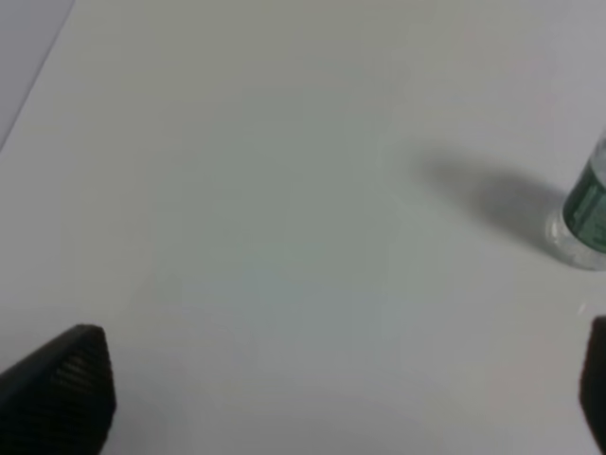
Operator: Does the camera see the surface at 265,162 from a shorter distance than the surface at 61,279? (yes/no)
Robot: No
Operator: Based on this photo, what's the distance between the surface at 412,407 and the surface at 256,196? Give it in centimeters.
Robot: Approx. 15.3 cm
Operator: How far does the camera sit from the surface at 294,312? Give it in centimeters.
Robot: Approx. 29.6 cm
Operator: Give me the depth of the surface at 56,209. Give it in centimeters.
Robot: Approx. 33.8 cm
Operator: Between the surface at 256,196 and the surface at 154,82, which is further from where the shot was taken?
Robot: The surface at 154,82
